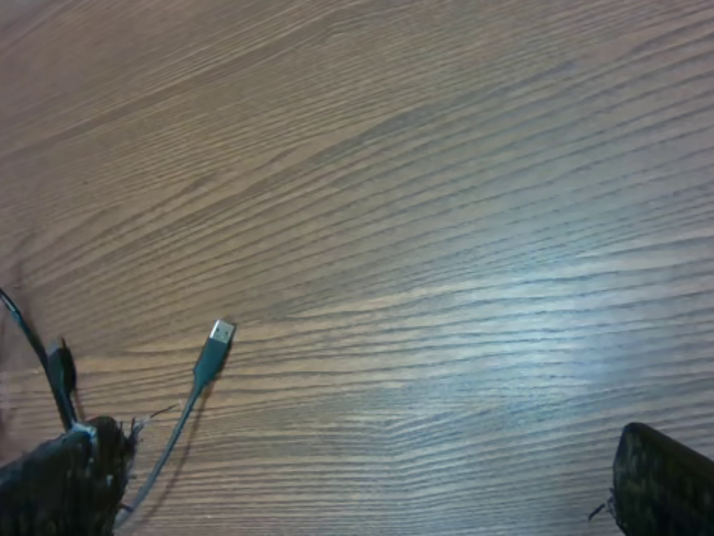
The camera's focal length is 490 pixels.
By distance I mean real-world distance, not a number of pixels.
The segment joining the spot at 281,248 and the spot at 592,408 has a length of 21.3 cm.
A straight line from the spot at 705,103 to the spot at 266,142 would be 27.8 cm long.
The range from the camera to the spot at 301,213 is 33.8 cm.
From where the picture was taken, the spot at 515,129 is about 29.3 cm away.
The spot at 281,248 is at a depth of 33.7 cm.
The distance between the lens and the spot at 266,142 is 36.3 cm.
